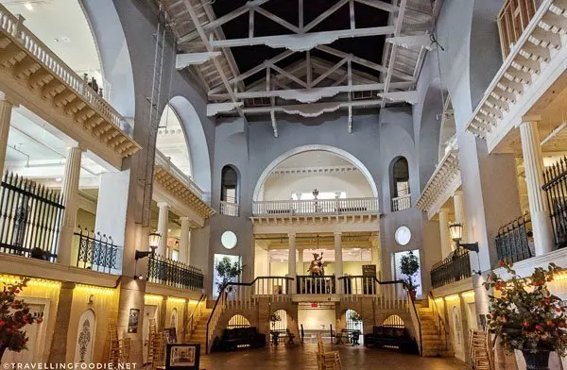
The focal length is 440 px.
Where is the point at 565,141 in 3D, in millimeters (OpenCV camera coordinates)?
(6974, -1086, 10852)

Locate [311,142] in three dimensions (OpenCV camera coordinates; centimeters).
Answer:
(132, -199, 2073)

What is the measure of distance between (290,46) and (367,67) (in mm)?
6175

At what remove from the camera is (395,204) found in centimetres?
1939

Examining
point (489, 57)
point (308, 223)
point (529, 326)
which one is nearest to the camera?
point (529, 326)

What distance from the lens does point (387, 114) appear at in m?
19.5

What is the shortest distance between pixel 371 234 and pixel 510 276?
45.8 ft

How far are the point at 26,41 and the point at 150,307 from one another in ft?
26.4

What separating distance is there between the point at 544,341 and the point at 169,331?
9.66 m

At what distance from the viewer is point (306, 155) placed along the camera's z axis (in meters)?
24.0

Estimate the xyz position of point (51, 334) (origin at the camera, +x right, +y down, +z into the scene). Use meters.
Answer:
(-4.47, 2.89, 8.46)

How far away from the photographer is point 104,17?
1110 cm

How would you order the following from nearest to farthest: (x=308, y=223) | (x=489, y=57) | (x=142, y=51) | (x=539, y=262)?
(x=539, y=262) → (x=489, y=57) → (x=142, y=51) → (x=308, y=223)

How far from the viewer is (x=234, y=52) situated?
17.2m

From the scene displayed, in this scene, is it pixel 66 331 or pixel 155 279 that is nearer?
pixel 66 331

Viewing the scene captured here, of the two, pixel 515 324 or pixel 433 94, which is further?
pixel 433 94

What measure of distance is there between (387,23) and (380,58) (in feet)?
7.71

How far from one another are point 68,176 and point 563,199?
9306 millimetres

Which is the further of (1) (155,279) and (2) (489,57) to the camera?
(1) (155,279)

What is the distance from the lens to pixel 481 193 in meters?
9.73

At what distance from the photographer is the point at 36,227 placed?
8109 millimetres

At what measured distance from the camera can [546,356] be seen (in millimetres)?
4633

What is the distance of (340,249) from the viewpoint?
2002 centimetres
